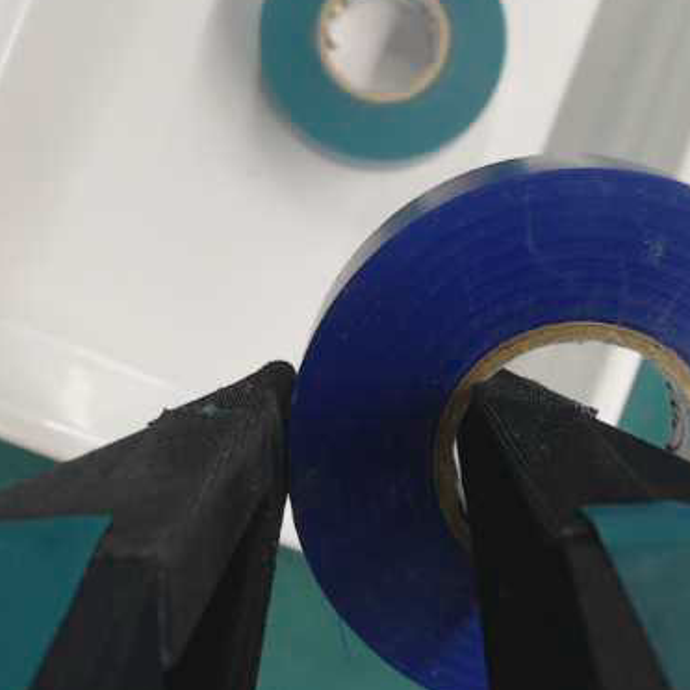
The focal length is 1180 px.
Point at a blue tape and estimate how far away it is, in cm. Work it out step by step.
Location: (366, 128)
Endpoints: (260, 37), (503, 37)
Apparent size = 503 - 260 = 243 px
Physical size ≈ 6.8 cm
Depth = focal length * physical size / apparent size = 1180 * 6.8 / 243 = 33.0 cm
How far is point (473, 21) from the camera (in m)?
0.333
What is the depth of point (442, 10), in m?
0.332
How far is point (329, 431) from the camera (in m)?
0.150
